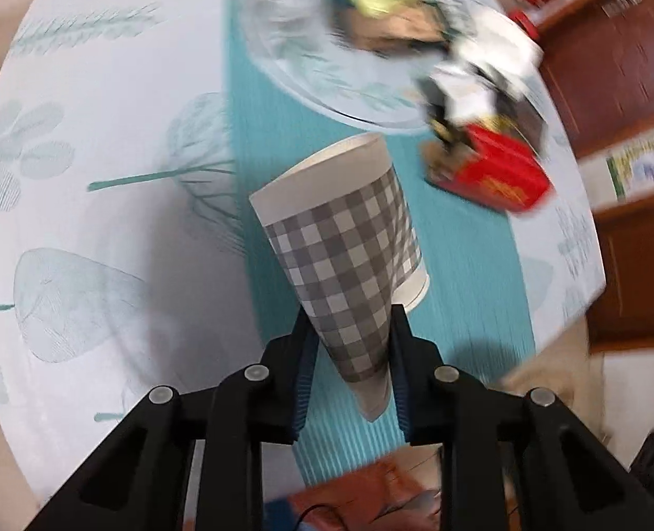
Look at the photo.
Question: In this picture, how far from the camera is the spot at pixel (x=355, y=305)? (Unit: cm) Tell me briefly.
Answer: Somewhere near 10.0 cm.

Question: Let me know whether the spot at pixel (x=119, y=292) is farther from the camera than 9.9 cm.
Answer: yes

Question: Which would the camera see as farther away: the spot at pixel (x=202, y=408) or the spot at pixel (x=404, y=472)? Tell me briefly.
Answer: The spot at pixel (x=404, y=472), I'd say.

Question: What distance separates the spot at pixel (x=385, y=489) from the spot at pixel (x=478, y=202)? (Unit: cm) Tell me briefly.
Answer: ~72.0 cm

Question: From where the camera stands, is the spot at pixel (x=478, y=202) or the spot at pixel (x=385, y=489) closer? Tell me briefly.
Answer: The spot at pixel (x=478, y=202) is the nearer one.

